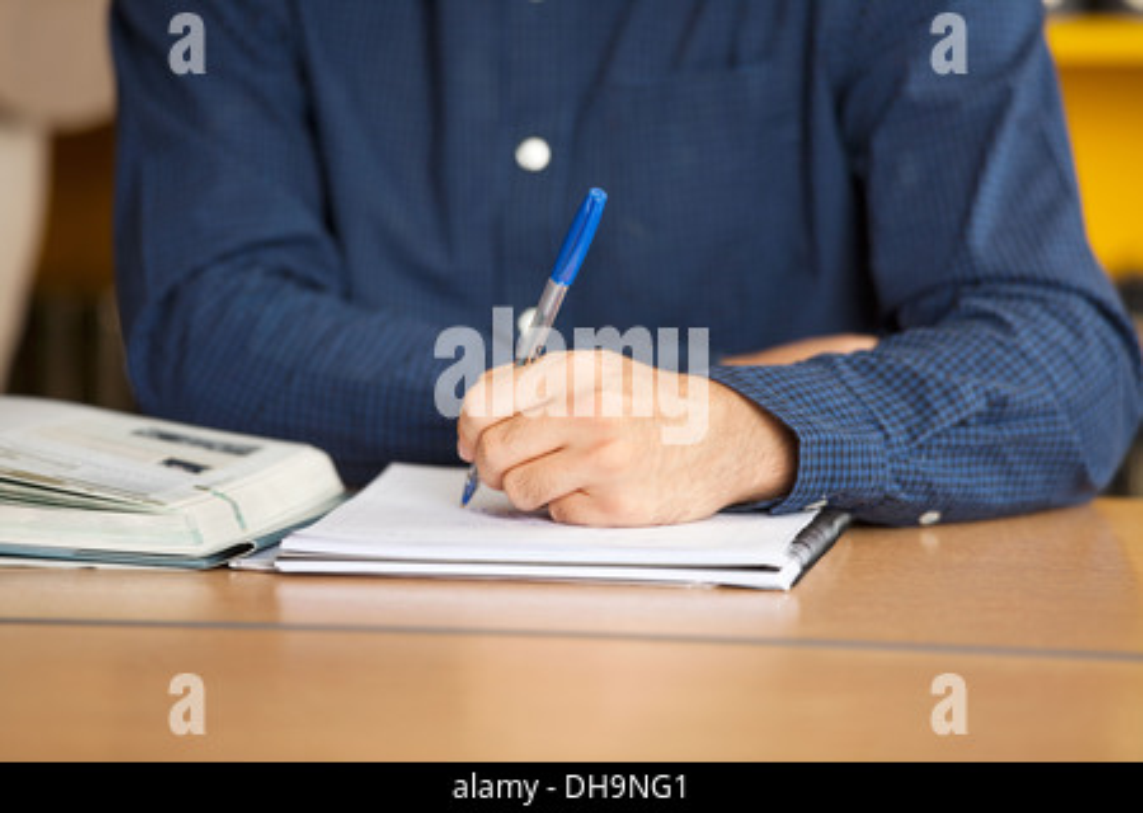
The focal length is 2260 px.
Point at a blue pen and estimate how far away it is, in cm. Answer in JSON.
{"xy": [552, 295], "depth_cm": 92.4}
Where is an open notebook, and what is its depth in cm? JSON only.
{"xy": [544, 547], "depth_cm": 84.9}
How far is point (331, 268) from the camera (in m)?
1.243
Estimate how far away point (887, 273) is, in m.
1.159
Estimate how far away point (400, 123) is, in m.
1.259
